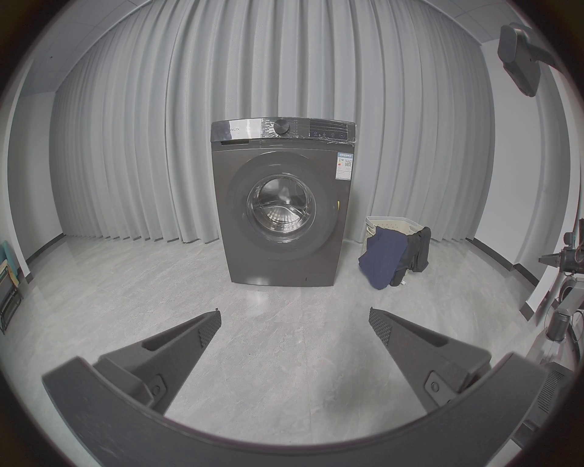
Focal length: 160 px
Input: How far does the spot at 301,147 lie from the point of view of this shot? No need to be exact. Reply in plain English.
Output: About 56 cm.
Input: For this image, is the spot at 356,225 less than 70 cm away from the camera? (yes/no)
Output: no
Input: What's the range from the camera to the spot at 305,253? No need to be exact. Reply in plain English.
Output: The camera is 72 cm from the spot at 305,253.
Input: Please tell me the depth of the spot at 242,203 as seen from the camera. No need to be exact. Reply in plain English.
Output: Around 66 cm.
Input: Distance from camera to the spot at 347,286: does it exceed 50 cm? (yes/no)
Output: yes
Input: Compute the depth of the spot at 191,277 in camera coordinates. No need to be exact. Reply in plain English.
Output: Approximately 90 cm.
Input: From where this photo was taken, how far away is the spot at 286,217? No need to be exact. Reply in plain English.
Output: The camera is 76 cm from the spot at 286,217.
